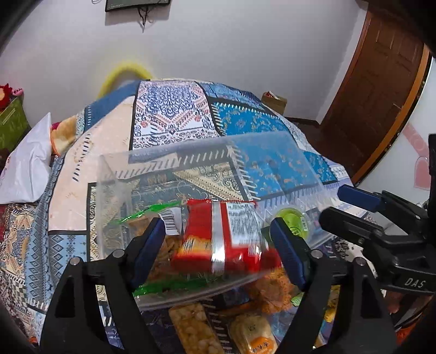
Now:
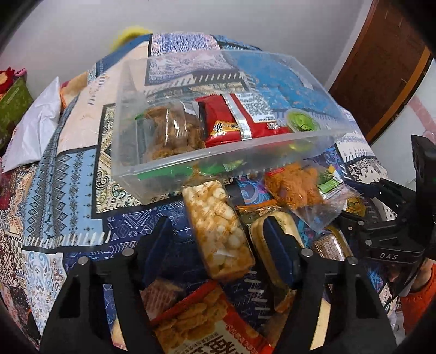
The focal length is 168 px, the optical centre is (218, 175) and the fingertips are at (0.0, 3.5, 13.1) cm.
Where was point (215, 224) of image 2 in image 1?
[197, 340]
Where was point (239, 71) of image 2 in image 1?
[228, 146]
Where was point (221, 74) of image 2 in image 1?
[207, 152]
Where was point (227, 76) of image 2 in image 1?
[213, 156]
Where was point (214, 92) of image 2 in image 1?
[199, 180]
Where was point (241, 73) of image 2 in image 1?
[229, 150]
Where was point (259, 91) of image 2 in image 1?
[248, 173]
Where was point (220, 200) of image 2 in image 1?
[201, 321]
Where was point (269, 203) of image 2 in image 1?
[247, 306]
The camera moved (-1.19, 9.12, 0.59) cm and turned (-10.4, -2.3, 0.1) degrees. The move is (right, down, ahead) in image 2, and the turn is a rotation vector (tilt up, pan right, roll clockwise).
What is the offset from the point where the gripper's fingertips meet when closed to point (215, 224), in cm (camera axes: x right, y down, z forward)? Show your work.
Match in image 1: (197, 340)
Lens distortion: too large to triangulate
Depth ~ 11.1 cm
Right of the camera = (x - centre x) * depth / focal length = (215 - 218) * 11.1 / 168 = -0.2 cm
Down from the camera = (y - centre y) * depth / focal length = (224 - 175) * 11.1 / 168 = 3.2 cm
From the fingertips = (right, down, depth) - fingertips = (-0.2, 3.2, 11.1) - (0.0, 3.5, 13.1) = (-0.2, -0.3, -2.0) cm
Between the fingers? yes
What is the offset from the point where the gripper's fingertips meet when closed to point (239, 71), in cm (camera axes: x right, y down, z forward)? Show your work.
Match in image 1: (228, 146)
Lens distortion: too large to triangulate
Depth ~ 25.9 cm
Right of the camera ~ 3.8 cm
Down from the camera ~ -18.9 cm
From the fingertips = (right, down, depth) - fingertips = (3.8, -18.9, 25.9) - (0.0, 3.5, 13.1) = (3.8, -22.4, 12.8) cm
Between the fingers? no
